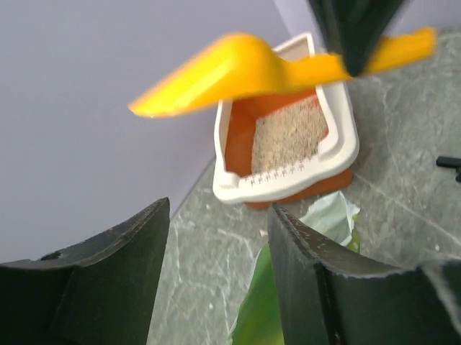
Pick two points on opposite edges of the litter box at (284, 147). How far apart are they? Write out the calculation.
Physical span ≈ 26.8 cm
Endpoints: (216, 158), (356, 136)
Span in pixels = √((356 − 216)² + (158 − 136)²) = 142 px
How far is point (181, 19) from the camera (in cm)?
70.9
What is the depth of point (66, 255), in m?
0.077
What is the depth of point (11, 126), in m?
0.535
